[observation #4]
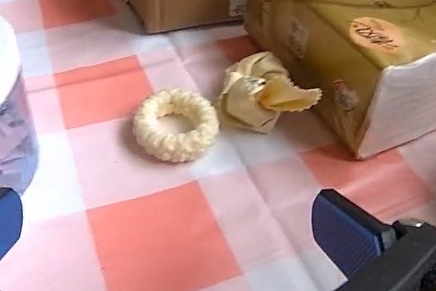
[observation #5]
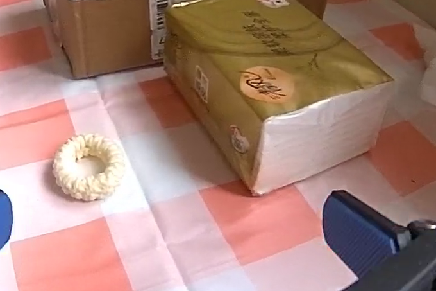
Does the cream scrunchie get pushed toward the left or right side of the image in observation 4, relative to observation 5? right
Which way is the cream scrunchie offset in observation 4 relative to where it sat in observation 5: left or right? right
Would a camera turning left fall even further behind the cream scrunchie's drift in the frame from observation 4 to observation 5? no
